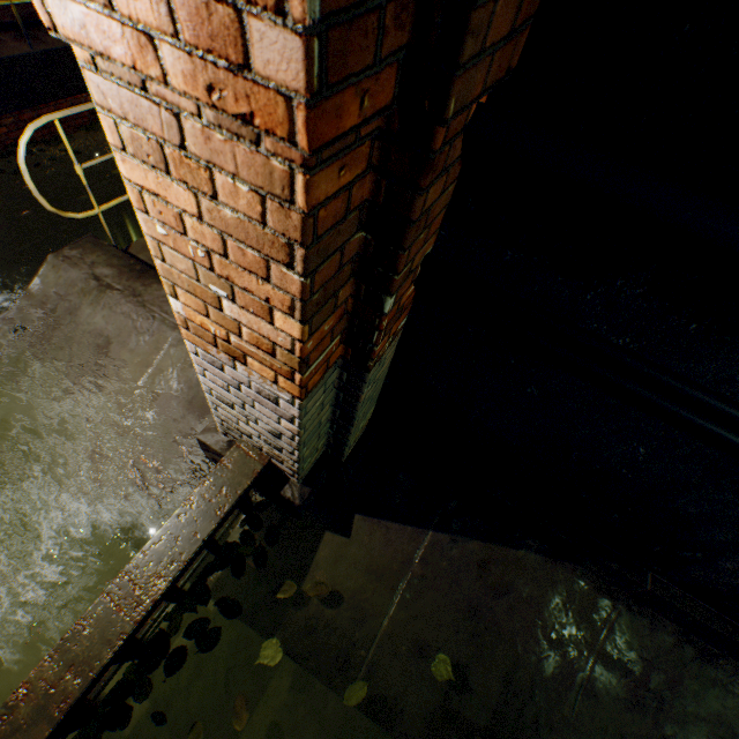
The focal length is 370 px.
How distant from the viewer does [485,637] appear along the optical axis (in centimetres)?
242

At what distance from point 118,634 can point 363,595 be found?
138 cm

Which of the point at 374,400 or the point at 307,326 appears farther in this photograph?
the point at 374,400

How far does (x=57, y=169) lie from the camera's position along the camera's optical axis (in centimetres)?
705

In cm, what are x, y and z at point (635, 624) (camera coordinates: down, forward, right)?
(164, 238, 171)

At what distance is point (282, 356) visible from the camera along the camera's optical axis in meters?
1.34

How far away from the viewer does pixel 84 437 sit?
2.78 meters

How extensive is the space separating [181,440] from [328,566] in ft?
4.72

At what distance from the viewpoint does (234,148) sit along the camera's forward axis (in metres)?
0.81

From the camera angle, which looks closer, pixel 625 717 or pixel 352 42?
pixel 352 42

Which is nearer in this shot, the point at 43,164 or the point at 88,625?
the point at 88,625

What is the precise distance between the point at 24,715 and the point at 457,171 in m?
2.71

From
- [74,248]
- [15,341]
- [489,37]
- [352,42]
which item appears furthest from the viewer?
[74,248]

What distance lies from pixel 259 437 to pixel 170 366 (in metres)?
1.36

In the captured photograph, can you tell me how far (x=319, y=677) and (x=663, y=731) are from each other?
213 cm

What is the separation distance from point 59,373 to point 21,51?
6591 mm

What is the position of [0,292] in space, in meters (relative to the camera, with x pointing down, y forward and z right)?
(-1.51, 7.26, -7.25)

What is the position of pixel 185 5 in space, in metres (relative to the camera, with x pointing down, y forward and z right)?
(-0.59, 0.60, -0.30)

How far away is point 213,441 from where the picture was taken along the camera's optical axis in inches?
97.1

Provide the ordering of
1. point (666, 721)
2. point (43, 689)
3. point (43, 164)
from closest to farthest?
point (43, 689) → point (666, 721) → point (43, 164)

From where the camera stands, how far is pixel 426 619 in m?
2.44

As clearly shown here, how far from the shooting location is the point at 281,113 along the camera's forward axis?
66 centimetres

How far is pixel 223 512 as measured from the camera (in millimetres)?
2092
